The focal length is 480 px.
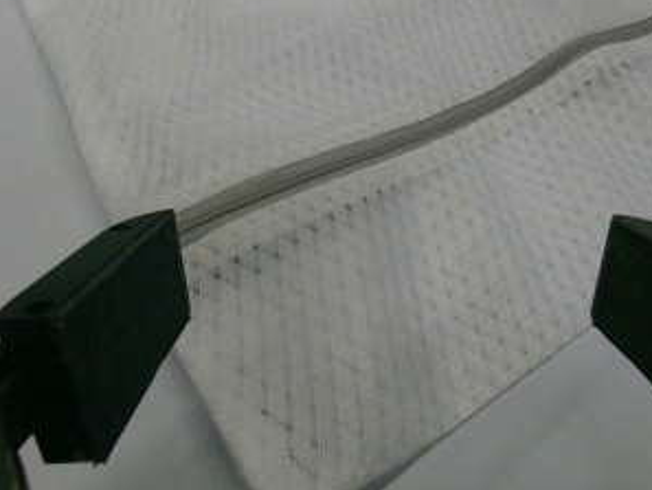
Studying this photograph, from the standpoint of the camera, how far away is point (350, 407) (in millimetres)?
127

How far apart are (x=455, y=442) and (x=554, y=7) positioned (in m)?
0.211

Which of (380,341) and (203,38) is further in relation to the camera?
(203,38)

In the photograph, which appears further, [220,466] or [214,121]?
[214,121]

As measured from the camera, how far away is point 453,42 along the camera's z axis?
21.0 cm

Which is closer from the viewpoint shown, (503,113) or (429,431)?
(429,431)

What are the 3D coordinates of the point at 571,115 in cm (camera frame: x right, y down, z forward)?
(9.8, -5.2, 18.3)

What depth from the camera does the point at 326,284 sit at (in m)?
0.146

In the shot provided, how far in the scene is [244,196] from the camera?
164mm

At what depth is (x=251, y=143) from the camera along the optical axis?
0.178m

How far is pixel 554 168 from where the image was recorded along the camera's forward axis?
0.170 m

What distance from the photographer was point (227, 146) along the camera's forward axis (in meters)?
0.178

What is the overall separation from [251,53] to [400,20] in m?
0.071

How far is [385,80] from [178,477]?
16.0cm

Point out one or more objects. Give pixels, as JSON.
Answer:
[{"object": "mesh", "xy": [387, 269]}]

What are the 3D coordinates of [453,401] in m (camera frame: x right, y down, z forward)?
(0.035, 0.042, 0.127)

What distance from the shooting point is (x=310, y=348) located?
5.34 inches

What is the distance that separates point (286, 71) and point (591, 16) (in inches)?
5.92
